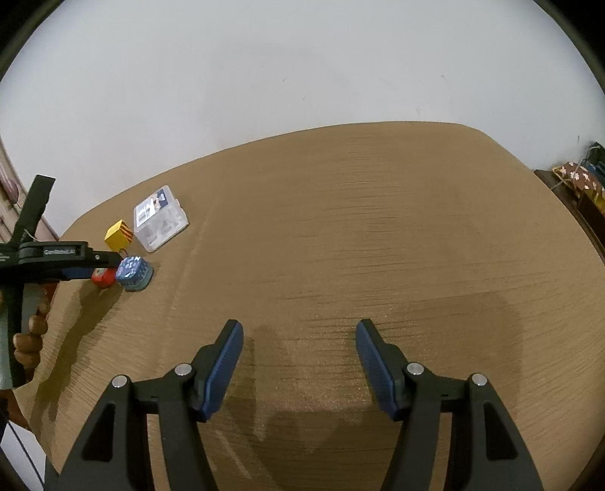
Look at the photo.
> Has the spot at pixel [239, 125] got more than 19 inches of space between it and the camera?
No.
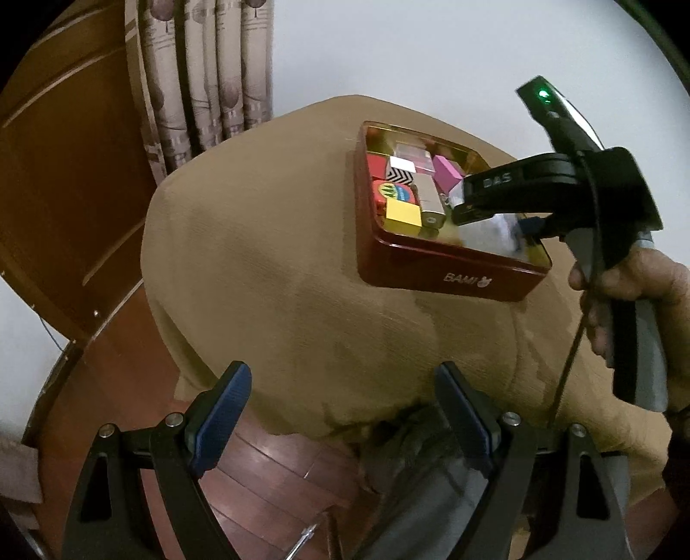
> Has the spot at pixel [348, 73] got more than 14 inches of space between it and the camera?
Yes.
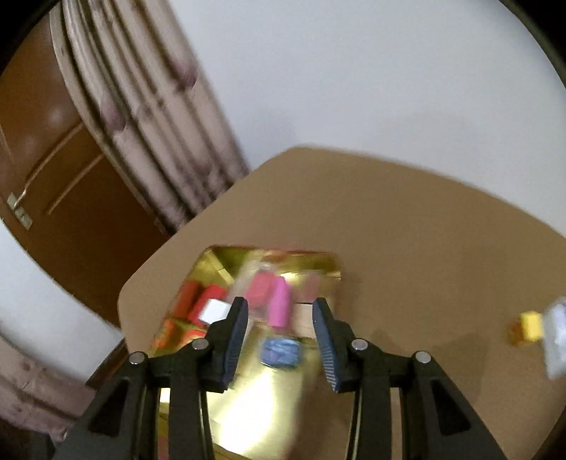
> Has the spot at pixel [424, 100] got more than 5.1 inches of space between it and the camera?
Yes.
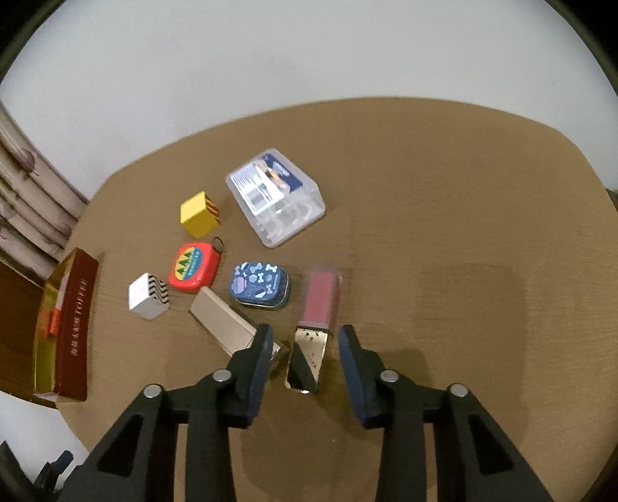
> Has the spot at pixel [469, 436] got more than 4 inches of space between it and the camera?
No.
